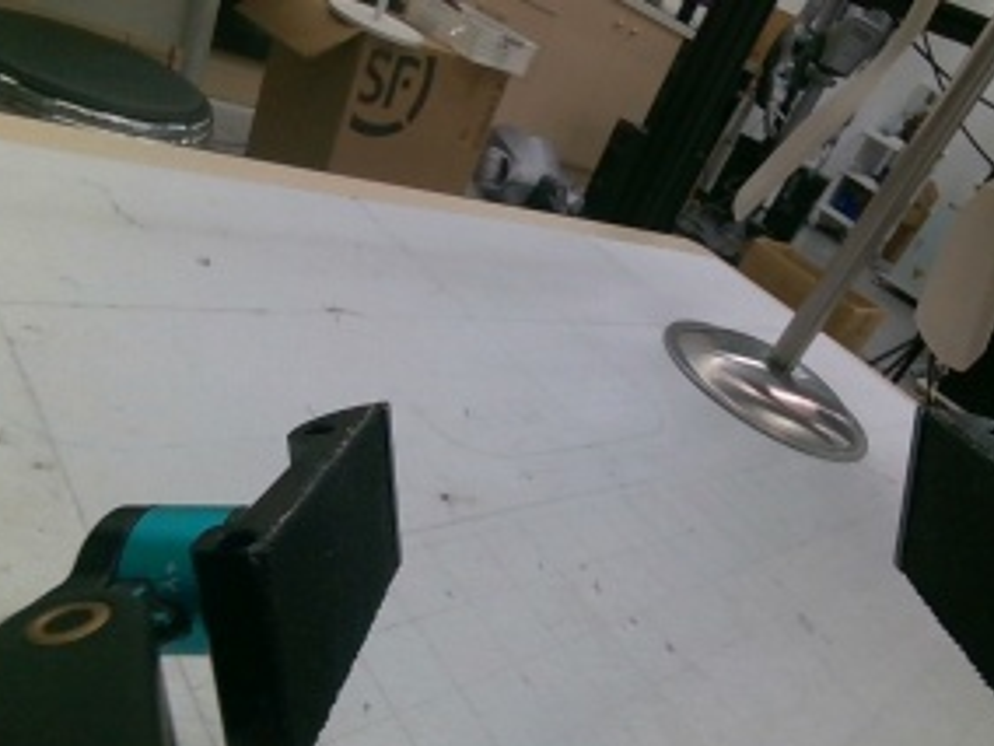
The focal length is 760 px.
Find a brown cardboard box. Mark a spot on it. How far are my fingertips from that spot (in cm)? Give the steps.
Where the fingertips would meet: pixel (642, 469), depth ≈ 11.4 cm
Brown cardboard box: pixel (372, 106), depth ≈ 170.7 cm
Forward = object depth − fingertip depth = 170.7 − 11.4 = 159.3 cm
Right of the fingertips ≈ -47.2 cm
Down from the fingertips ≈ -71.2 cm
Total distance = √(forward² + right² + down²) = √(159.3² + (-47.2)² + (-71.2)²) = 180.8 cm
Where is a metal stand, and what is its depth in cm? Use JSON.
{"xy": [750, 376], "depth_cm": 46.9}
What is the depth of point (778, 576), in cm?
31.4
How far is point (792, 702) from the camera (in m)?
0.252
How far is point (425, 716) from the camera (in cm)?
18.8
